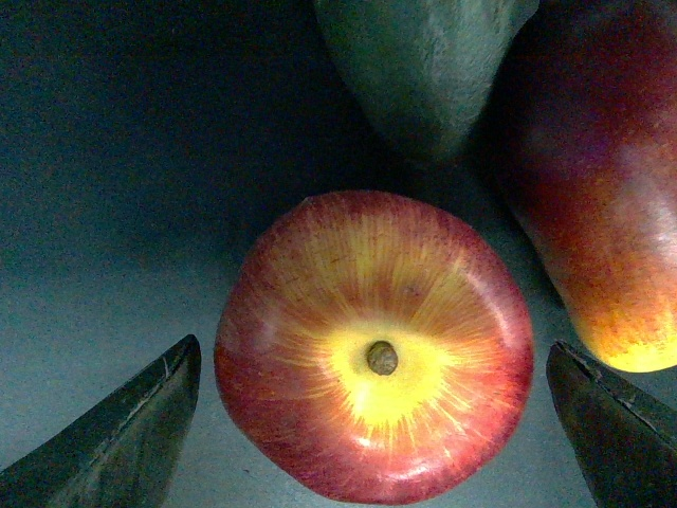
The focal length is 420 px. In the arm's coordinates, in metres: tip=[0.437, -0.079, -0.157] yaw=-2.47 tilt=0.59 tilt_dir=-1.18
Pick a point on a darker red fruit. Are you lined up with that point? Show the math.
Darker red fruit: at (592, 191)
Spot straight below the gripper: (371, 353)
Gap right in the picture ≈ 0.058 m
Gap up in the picture ≈ 0.041 m
Picture right, in the arm's axes = (cos(yaw), sin(yaw)) = (cos(-2.47), sin(-2.47)) = (-0.783, -0.622)
Picture up, in the arm's axes = (-sin(yaw), cos(yaw)) = (0.622, -0.783)
Move = gap right × picture right + gap up × picture up = 0.058 × (-0.783, -0.622) + 0.041 × (0.622, -0.783) = (-0.020, -0.068) m
Target = tip + move = (0.437, -0.079) + (-0.020, -0.068) = (0.417, -0.147) m
Length of the move = √((-0.020)² + (-0.068)²) = 0.071 m
Lined up (within 0.02 m)? 0.071 ≥ 0.02, so no
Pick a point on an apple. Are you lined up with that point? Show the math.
Apple: at (374, 349)
Spot straight below the gripper: (371, 353)
Gap right in the picture ≈ -0.003 m
Gap up in the picture ≈ 0.003 m
Picture right, in the arm's axes = (cos(yaw), sin(yaw)) = (cos(-2.47), sin(-2.47)) = (-0.783, -0.622)
Picture up, in the arm's axes = (-sin(yaw), cos(yaw)) = (0.622, -0.783)
Move = gap right × picture right + gap up × picture up = -0.003 × (-0.783, -0.622) + 0.003 × (0.622, -0.783) = (0.004, 0.000) m
Target = tip + move = (0.437, -0.079) + (0.004, 0.000) = (0.441, -0.079) m
Length of the move = √(0.004² + 0.000²) = 0.004 m
Lined up (within 0.02 m)? 0.004 < 0.02, so yes
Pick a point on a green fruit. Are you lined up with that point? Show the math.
Green fruit: at (423, 64)
Spot straight below the gripper: (371, 353)
Gap right in the picture ≈ 0.013 m
Gap up in the picture ≈ 0.070 m
Picture right, in the arm's axes = (cos(yaw), sin(yaw)) = (cos(-2.47), sin(-2.47)) = (-0.783, -0.622)
Picture up, in the arm's axes = (-sin(yaw), cos(yaw)) = (0.622, -0.783)
Move = gap right × picture right + gap up × picture up = 0.013 × (-0.783, -0.622) + 0.070 × (0.622, -0.783) = (0.033, -0.063) m
Target = tip + move = (0.437, -0.079) + (0.033, -0.063) = (0.470, -0.142) m
Length of the move = √(0.033² + (-0.063)²) = 0.071 m
Lined up (within 0.02 m)? 0.071 ≥ 0.02, so no
